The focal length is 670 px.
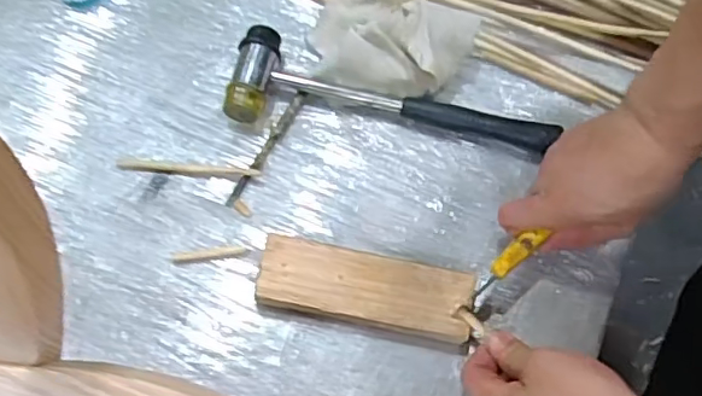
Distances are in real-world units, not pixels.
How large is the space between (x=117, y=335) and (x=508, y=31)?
41.5 centimetres

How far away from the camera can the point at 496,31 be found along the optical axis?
0.597m

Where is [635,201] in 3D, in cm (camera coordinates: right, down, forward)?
(19.6, 0.2, 46.2)

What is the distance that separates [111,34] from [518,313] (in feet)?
1.421

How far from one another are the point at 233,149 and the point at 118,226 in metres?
0.113

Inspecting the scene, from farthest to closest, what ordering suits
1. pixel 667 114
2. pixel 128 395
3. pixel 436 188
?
pixel 436 188, pixel 667 114, pixel 128 395

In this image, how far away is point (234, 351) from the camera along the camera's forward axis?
50.1cm

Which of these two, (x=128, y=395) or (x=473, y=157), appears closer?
(x=128, y=395)

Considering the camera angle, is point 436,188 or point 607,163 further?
point 436,188

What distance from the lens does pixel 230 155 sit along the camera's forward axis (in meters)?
0.570

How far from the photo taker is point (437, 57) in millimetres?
548

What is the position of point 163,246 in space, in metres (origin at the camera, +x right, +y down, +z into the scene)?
(-0.149, 0.039, 0.534)

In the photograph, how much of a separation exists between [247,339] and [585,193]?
26.8cm

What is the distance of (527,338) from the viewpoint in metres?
0.515

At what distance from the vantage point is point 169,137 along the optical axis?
1.869ft

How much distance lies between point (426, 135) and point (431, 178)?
0.039 m

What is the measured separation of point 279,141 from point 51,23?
24.8 centimetres

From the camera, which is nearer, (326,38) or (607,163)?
(607,163)

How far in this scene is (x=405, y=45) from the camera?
1.818 feet

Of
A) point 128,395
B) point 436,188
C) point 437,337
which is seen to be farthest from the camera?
point 436,188

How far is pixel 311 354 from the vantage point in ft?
1.648

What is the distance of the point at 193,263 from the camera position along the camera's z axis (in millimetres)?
529

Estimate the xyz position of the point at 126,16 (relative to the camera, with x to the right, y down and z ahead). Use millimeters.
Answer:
(-209, -168, 622)
